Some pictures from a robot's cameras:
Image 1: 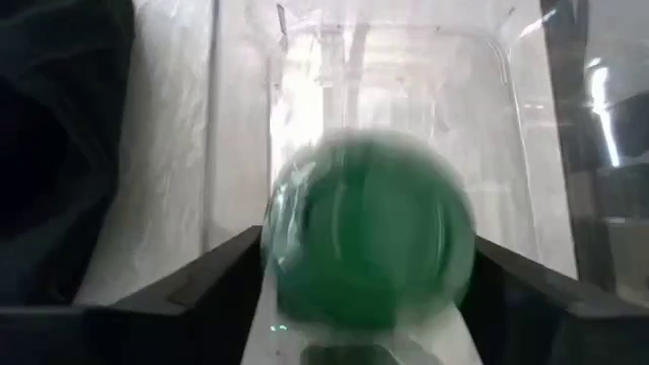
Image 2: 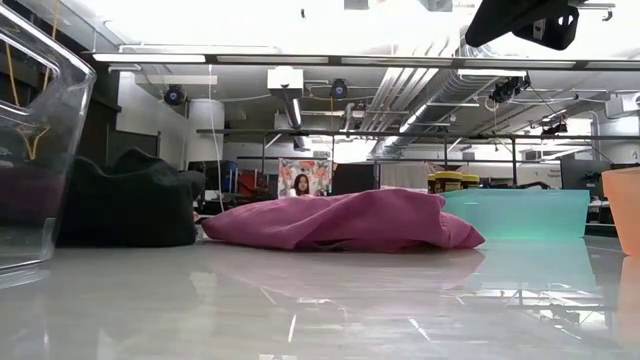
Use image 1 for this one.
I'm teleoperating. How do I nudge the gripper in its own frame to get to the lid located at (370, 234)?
0 cm right, then 2 cm up, then 2 cm back
